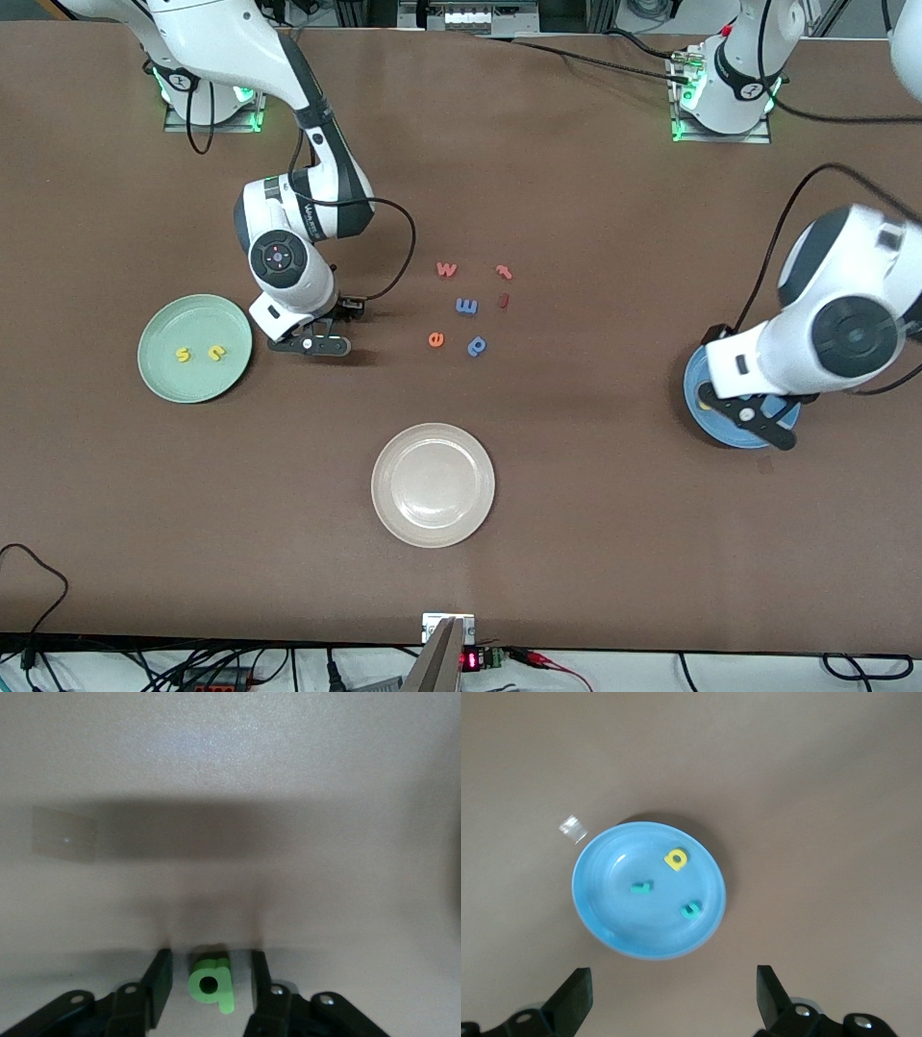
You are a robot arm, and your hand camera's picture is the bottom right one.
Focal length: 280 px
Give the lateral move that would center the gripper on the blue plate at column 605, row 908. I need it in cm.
About 11.1 centimeters to the left.

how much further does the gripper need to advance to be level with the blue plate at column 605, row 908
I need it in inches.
Around 8.6 inches to go.

